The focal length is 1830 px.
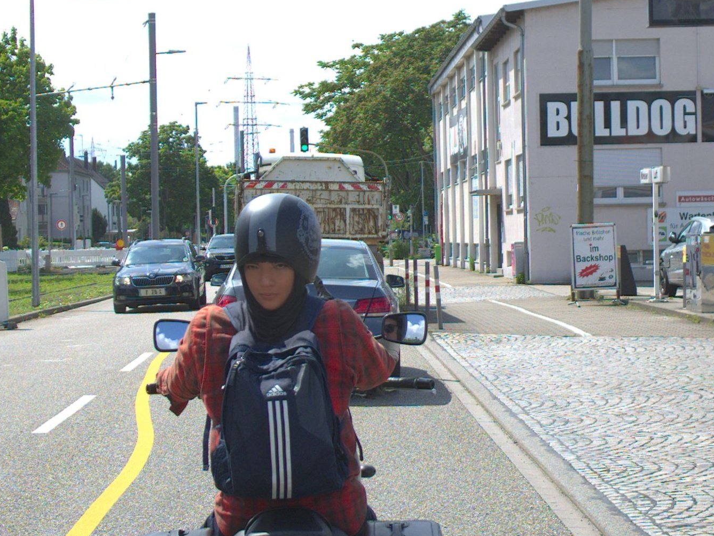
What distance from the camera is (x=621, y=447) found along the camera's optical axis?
13.0 m

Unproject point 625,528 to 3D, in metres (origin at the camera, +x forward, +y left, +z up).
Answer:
(9.50, -1.39, -1.34)

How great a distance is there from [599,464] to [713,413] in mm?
3020

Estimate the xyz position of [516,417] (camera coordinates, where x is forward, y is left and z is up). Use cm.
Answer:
(1529, -133, -124)

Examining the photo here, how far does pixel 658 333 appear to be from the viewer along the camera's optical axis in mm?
24966

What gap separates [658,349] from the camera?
22.1m

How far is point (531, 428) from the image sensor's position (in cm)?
1433

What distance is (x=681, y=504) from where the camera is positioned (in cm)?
1023

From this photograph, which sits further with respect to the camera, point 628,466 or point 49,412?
point 49,412

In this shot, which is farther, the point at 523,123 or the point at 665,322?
the point at 523,123

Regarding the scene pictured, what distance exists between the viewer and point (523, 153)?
5516 centimetres

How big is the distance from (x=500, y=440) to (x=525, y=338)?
11393 mm

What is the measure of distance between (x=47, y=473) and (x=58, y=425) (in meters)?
2.74

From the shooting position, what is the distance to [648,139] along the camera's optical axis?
49.6 m

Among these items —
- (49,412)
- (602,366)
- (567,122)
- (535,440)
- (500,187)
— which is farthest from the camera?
(500,187)

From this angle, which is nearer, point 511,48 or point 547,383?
point 547,383

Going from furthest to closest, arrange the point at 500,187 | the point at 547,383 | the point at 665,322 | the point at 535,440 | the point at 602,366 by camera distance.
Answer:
1. the point at 500,187
2. the point at 665,322
3. the point at 602,366
4. the point at 547,383
5. the point at 535,440

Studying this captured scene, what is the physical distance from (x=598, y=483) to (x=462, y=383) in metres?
7.72

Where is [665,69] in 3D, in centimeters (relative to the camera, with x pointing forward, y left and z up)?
(4970, -837, 534)

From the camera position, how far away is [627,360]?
20870mm

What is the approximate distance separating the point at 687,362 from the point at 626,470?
28.5ft

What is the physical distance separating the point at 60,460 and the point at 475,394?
6062 mm

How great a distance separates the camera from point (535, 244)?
1971 inches
